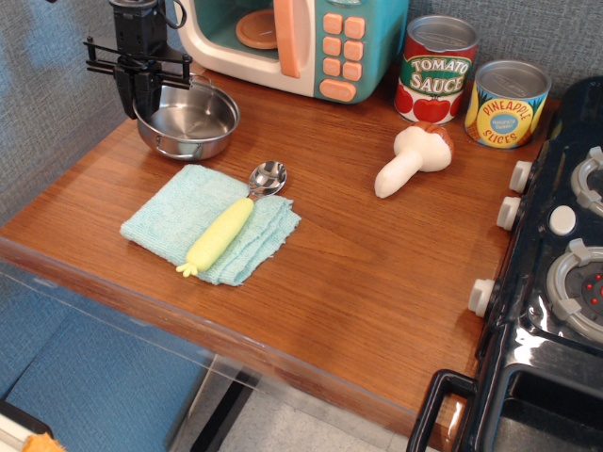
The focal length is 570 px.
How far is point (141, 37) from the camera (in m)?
0.494
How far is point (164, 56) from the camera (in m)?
0.508
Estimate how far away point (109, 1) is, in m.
0.477
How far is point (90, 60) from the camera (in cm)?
53.0
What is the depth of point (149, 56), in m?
0.505
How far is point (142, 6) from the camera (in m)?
0.475
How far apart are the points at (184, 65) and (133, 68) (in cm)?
5.2
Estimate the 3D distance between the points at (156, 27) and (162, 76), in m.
0.042
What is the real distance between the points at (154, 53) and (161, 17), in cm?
3.4
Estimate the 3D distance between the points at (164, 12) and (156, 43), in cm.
2.9
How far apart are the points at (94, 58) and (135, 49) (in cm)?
5.2
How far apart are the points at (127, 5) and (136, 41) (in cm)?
3.3
